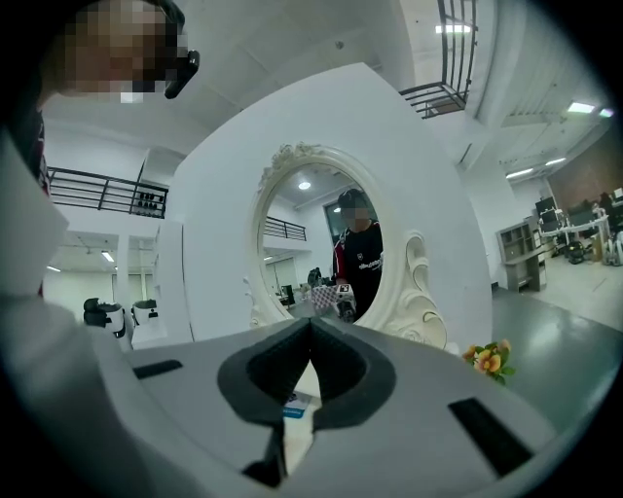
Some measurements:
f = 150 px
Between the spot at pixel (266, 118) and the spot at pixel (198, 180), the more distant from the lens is the spot at pixel (198, 180).
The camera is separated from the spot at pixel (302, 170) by 48.9 cm.
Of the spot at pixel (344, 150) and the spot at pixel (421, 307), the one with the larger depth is the spot at pixel (344, 150).
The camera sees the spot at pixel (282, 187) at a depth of 54.1 cm.
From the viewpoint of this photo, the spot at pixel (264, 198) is 55.2 cm away.
